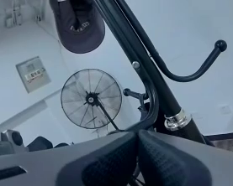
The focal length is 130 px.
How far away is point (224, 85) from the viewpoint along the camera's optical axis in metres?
0.804

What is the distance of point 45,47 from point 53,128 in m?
1.502

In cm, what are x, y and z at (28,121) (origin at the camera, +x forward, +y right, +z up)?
(200.6, -146.3, -52.2)

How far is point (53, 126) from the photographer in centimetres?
219.3

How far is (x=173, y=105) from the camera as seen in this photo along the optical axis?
0.210 m

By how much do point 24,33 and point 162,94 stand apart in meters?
2.867

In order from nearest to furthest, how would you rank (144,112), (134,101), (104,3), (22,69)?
(104,3) → (144,112) → (134,101) → (22,69)

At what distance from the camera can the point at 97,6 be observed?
0.629 feet

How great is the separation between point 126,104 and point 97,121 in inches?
18.99

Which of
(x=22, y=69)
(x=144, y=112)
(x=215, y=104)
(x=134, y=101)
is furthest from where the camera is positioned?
(x=22, y=69)

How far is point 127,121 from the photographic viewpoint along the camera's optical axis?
207.2 cm

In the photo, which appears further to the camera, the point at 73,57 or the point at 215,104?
the point at 73,57

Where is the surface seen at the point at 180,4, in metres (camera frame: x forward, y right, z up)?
(0.706, 0.456, 0.640)

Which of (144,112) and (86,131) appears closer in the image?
(144,112)

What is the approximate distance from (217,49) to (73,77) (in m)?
1.688

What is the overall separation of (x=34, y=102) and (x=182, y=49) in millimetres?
2319

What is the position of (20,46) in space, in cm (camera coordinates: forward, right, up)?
(202.1, -180.2, 77.1)

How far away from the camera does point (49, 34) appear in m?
2.305

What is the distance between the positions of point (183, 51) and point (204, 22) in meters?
0.287

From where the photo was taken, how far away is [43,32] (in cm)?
225.0

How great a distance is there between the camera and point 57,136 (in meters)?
2.194

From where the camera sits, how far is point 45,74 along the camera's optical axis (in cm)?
221.8

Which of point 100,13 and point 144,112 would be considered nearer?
point 100,13
